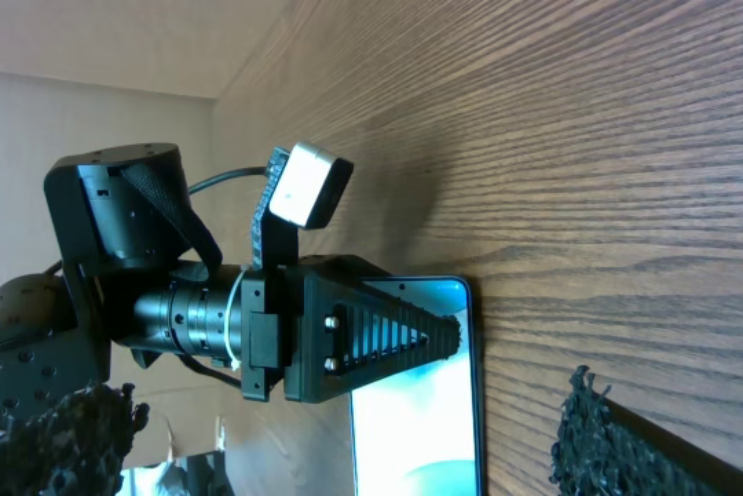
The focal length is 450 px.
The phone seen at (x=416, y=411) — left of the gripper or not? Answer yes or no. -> No
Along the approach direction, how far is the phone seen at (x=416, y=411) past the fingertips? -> Still 146 millimeters.
